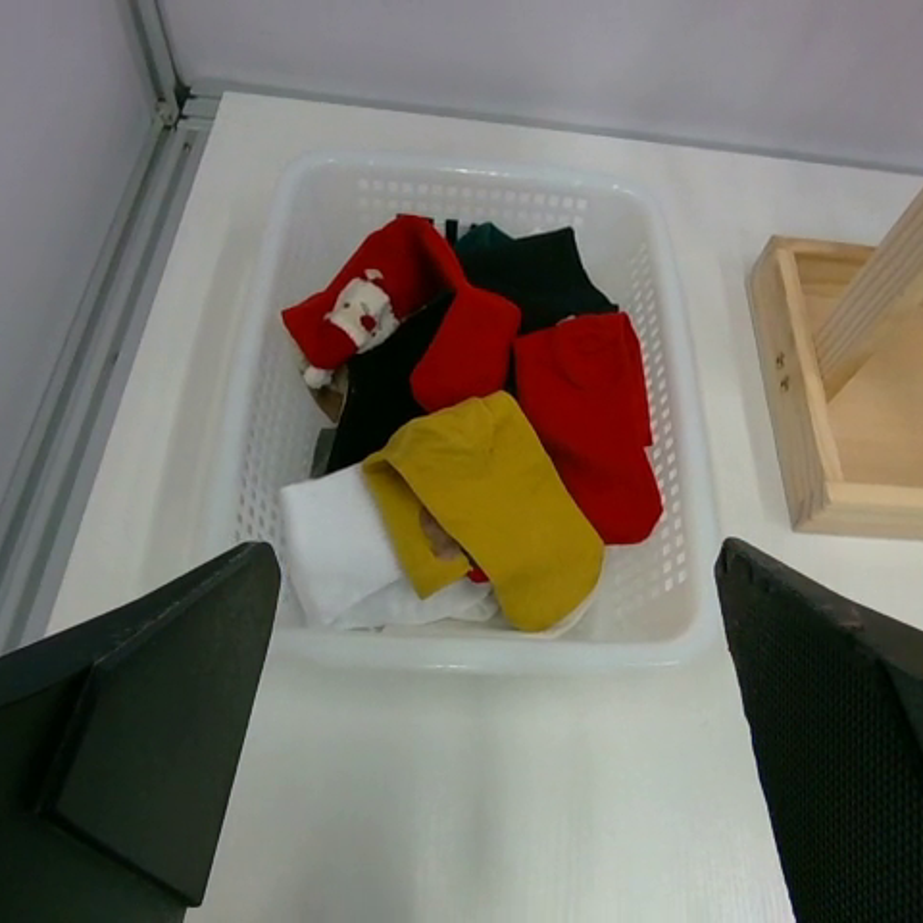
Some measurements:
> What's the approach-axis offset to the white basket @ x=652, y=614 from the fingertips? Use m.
The white basket @ x=652, y=614 is 0.126 metres ahead.
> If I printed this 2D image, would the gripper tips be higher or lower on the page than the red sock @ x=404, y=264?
The gripper tips are lower in the 2D image.
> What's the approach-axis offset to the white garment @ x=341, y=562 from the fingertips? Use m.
The white garment @ x=341, y=562 is 0.144 metres ahead.
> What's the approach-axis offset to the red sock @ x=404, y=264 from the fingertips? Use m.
The red sock @ x=404, y=264 is 0.307 metres ahead.
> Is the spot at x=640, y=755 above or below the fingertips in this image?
In the image, the spot at x=640, y=755 is below the fingertips.
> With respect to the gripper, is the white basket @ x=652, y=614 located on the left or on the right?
Hmm, right.
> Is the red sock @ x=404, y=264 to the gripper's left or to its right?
Easy: left.
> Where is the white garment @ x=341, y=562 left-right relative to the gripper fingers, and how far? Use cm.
About 8.2 centimetres left, I think.
